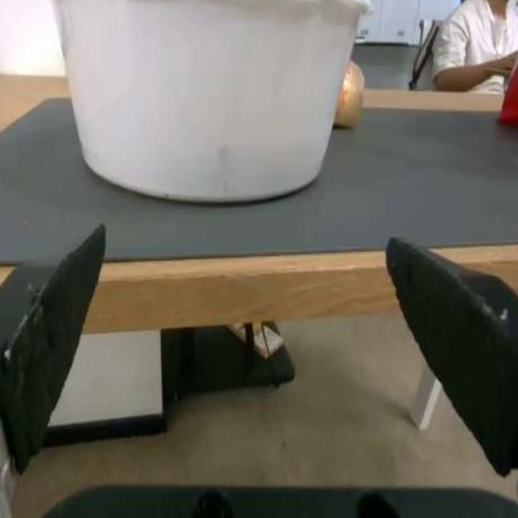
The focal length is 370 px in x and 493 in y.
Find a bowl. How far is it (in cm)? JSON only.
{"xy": [202, 89], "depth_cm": 20.7}
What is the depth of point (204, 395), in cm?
120.5
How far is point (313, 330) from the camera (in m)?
1.483
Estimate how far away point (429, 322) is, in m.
0.104
